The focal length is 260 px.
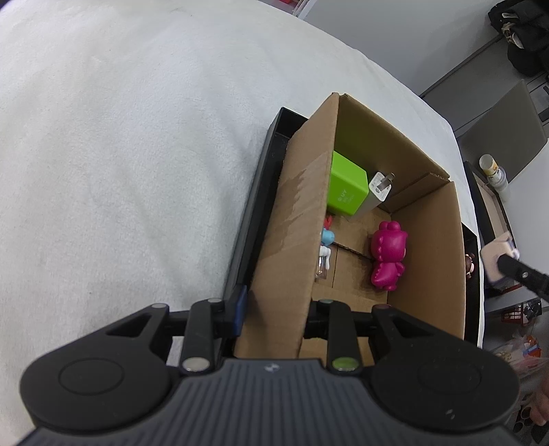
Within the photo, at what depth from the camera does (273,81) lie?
0.30 metres

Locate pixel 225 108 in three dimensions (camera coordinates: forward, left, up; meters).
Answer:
(0.250, 0.048, 0.131)

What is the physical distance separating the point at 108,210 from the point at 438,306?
0.28m

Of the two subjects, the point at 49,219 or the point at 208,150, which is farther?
the point at 208,150

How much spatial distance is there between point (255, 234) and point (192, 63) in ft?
0.75

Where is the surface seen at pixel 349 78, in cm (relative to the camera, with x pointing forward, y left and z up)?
(39.6, -14.4, 27.9)

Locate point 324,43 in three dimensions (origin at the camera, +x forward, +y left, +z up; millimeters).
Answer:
(416, -110, 384)

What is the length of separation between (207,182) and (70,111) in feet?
0.55

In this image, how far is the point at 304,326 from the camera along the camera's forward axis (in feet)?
0.33

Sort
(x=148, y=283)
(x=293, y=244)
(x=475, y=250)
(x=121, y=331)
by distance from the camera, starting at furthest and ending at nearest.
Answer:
(x=475, y=250)
(x=148, y=283)
(x=293, y=244)
(x=121, y=331)

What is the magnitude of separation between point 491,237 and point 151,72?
75.5cm

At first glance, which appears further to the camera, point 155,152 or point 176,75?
point 176,75

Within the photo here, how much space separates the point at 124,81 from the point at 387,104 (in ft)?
1.48

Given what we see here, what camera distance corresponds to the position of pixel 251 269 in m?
0.20

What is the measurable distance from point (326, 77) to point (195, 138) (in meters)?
0.27

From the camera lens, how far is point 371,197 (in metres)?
0.22

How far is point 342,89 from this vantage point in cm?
37.0

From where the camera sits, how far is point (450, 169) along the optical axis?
1.501ft

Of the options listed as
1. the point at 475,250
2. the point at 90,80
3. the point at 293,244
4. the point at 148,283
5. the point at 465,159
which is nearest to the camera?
the point at 293,244

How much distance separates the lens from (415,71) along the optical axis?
118.7cm

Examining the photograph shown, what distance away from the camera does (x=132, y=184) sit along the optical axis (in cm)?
18.5

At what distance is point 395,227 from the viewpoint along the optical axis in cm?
22.9

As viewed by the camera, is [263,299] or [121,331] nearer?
[121,331]
